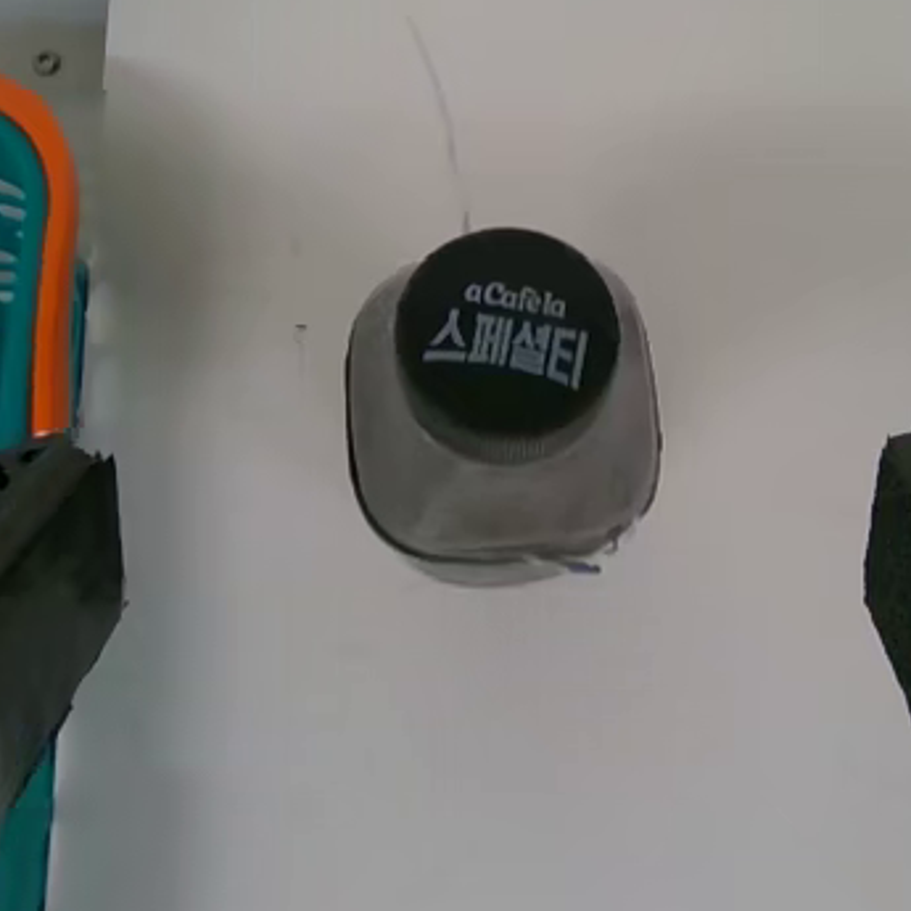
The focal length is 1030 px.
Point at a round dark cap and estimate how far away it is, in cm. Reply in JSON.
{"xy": [508, 339], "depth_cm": 17.4}
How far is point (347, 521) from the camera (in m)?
0.329
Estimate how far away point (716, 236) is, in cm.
36.5
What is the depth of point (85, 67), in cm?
52.2
